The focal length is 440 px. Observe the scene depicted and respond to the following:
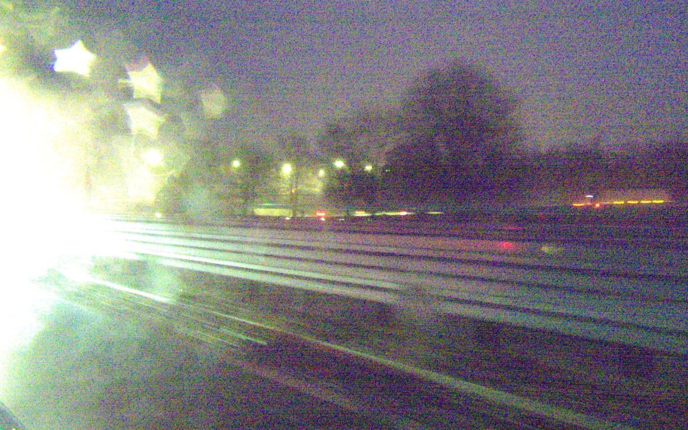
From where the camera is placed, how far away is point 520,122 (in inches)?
1236

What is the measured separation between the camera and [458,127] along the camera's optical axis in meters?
32.0

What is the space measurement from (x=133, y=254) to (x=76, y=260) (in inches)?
131

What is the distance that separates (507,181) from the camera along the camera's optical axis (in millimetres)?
34260

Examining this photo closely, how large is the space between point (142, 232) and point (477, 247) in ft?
18.7

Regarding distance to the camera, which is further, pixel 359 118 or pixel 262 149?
pixel 262 149

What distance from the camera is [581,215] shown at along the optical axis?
49.6 feet

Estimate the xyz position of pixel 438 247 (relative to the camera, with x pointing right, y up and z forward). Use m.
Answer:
(0.78, -0.26, 3.60)

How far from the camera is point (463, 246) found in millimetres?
3453

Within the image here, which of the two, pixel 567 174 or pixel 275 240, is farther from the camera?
pixel 567 174

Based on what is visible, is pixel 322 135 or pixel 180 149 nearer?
pixel 322 135

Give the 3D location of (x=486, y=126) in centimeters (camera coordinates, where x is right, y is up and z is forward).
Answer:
(1035, 627, 3143)

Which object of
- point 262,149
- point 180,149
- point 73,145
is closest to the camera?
point 73,145

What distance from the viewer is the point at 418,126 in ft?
114

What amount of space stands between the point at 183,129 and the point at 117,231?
46279 millimetres

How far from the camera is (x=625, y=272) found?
2.84 metres

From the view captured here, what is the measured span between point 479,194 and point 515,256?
1413 inches

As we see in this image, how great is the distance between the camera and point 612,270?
2899mm

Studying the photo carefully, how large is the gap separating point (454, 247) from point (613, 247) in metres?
1.10

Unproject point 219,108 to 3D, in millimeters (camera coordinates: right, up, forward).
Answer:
(-8558, 7093, 29696)

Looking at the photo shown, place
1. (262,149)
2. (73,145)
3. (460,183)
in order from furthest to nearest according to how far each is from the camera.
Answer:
1. (262,149)
2. (73,145)
3. (460,183)

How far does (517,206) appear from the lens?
54.1 ft

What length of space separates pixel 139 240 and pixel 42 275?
328 cm
